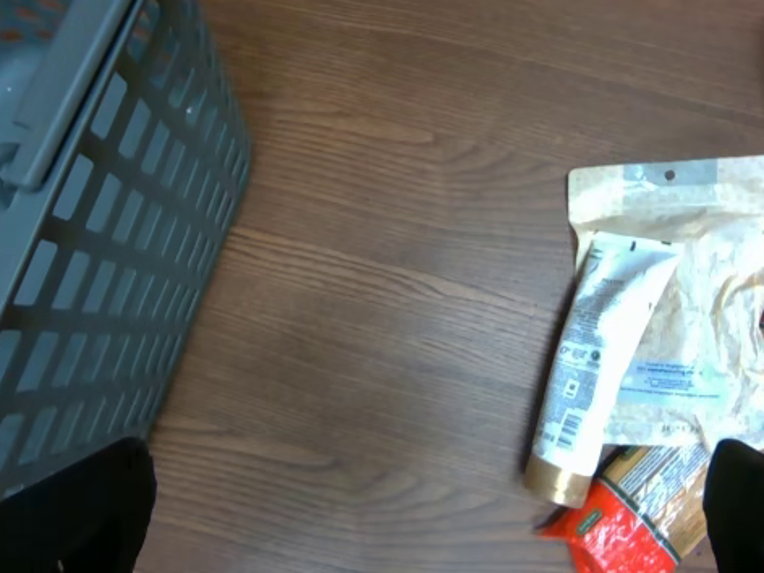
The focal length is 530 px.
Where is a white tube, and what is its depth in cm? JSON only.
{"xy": [632, 263], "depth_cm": 40.9}
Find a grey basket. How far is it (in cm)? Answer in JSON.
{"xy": [76, 135], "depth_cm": 18.5}
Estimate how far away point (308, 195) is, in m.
0.451
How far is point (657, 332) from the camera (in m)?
0.397
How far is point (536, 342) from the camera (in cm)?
43.9
